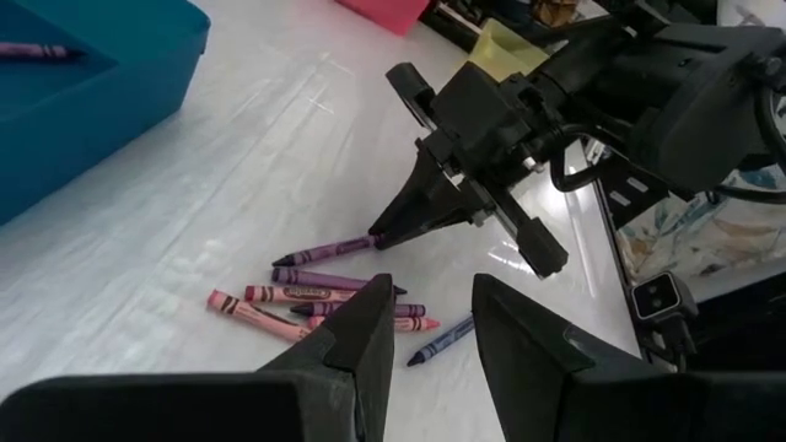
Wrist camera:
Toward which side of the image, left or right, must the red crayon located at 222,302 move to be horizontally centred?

Right.

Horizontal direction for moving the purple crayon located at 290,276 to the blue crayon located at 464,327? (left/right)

Right.

